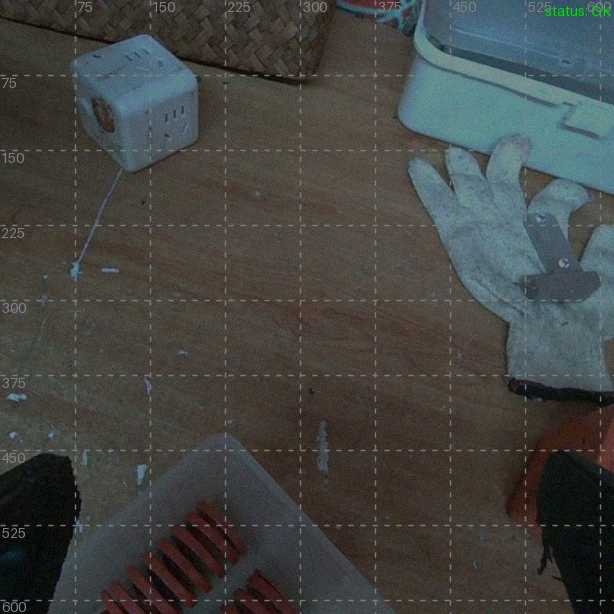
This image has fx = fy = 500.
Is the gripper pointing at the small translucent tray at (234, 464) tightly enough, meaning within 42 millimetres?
No.
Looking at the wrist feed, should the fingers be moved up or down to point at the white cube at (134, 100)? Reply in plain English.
From the wrist cam's viewpoint, getting the tool on the white cube at (134, 100) means going up.
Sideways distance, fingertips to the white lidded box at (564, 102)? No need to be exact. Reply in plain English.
I need to move sideways to line up with the white lidded box at (564, 102), and the move is 176 millimetres right.
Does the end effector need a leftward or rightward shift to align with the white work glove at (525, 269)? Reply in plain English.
The white work glove at (525, 269) lies to the gripper's right.
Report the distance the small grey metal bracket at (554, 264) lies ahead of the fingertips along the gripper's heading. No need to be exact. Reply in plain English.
The along-axis distance from the fingertips to the small grey metal bracket at (554, 264) works out to 248 millimetres.
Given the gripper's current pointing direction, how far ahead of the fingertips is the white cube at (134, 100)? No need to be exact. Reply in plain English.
Along where the gripper points, the separation between its tips and the white cube at (134, 100) is 245 millimetres.
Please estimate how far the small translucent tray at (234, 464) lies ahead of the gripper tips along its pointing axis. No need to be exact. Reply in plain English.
The remaining forward travel before the fingers are even with the small translucent tray at (234, 464) is 67 millimetres.
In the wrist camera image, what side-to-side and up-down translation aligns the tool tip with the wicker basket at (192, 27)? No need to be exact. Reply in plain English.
The lateral and vertical move bringing the gripper in line with the wicker basket at (192, 27) is 89 millimetres left and 91 millimetres up.
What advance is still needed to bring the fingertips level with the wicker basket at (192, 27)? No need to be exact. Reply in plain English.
The forward offset of the wicker basket at (192, 27) from the gripper's fingertips along the gripper's pointing direction is 343 millimetres.
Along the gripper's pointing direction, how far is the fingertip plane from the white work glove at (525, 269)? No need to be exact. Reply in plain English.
Along the tool axis, the white work glove at (525, 269) sits beyond the tool tip by 246 millimetres.
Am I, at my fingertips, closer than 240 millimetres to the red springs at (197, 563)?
Yes.
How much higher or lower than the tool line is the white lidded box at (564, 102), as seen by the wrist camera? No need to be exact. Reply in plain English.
The TCP, moving up or down in the tool frame to center on the white lidded box at (564, 102), needs to go 43 millimetres up.
